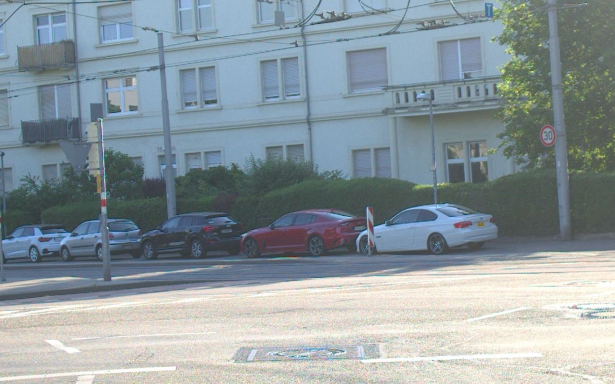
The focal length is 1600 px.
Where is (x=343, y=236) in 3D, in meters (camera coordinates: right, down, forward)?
(1.10, 1.33, 48.44)

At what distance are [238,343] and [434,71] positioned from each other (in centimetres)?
5457

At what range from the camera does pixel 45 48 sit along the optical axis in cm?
7818

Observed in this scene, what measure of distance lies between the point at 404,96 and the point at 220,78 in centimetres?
1069

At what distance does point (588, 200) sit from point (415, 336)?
30.6 meters

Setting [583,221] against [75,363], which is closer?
[75,363]

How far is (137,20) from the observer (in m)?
76.9

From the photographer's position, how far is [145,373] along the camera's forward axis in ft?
42.9

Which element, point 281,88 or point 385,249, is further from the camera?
point 281,88

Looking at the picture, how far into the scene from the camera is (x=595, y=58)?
161ft

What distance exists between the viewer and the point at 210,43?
74.7 meters

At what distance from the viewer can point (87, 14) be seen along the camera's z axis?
7807cm

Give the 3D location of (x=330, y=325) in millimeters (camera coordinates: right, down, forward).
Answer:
(240, 1409, 16925)

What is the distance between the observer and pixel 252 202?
2222 inches

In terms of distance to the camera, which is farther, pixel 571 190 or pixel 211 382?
pixel 571 190

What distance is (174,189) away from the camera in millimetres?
70225

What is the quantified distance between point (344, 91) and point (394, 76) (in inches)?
97.9

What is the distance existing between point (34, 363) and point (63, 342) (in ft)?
5.49

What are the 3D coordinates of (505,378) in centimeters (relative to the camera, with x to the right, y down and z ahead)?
(151, 141, 1218)

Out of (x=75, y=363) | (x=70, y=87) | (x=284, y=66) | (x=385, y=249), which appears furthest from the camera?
(x=70, y=87)

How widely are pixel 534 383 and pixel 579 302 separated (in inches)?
274

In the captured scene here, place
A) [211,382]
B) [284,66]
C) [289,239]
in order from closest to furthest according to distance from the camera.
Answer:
1. [211,382]
2. [289,239]
3. [284,66]

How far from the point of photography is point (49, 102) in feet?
260
